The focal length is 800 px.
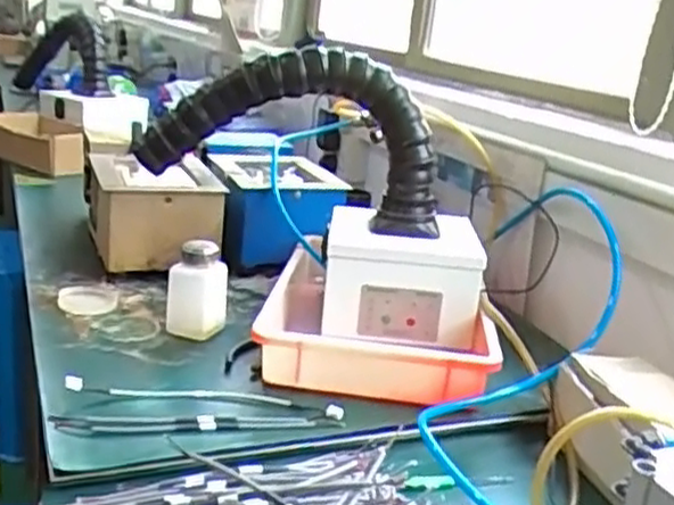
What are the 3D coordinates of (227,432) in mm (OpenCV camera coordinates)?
(-97, 160, 713)

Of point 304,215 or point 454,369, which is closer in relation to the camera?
point 454,369

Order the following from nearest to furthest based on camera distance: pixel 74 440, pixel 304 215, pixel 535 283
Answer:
pixel 74 440 < pixel 535 283 < pixel 304 215

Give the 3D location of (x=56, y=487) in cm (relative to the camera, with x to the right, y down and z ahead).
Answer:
(-22.4, 18.7, 63.9)

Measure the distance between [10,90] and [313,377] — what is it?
6.080 feet

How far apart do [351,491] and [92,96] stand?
1518mm

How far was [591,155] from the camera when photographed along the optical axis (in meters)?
0.949

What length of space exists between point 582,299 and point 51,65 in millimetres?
1500

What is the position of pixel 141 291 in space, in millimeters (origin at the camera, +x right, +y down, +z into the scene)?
(-248, 50, 1021)

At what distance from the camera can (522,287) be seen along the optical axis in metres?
1.011

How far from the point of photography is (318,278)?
44.45 inches

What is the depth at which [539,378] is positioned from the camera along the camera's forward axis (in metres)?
0.804

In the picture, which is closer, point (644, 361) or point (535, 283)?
point (644, 361)

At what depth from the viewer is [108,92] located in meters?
1.762

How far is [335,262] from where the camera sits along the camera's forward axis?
2.887 feet

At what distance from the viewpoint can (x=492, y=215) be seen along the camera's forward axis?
108.2 centimetres

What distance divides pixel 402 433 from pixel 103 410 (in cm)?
27.6

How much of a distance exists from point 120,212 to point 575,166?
0.580m

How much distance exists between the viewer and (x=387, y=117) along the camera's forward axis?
100.2 cm

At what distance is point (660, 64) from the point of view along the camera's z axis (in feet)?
2.965

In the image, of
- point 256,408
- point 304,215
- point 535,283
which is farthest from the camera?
point 304,215

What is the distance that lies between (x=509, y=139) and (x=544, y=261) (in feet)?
0.806

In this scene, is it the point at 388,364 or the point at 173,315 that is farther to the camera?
the point at 173,315
